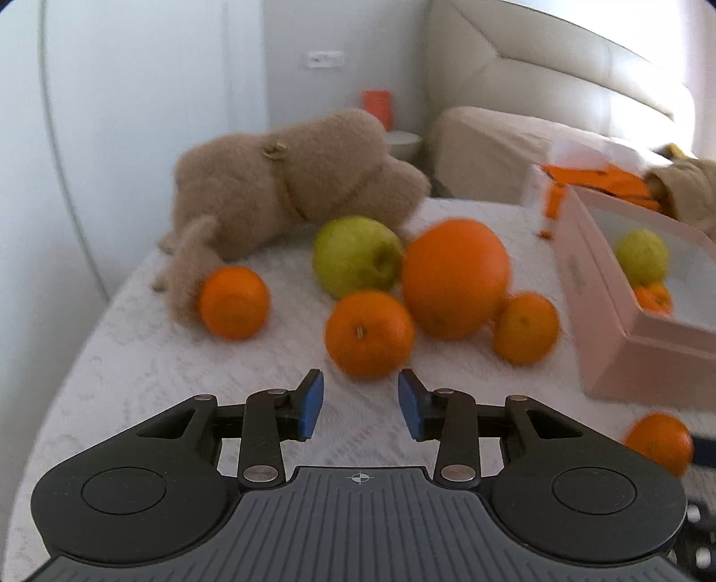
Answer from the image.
depth gap the surface at (468, 81) vs the surface at (577, 255): 896 mm
viewer distance to the surface at (256, 354): 195 mm
the surface at (555, 176) range from camera: 293 mm
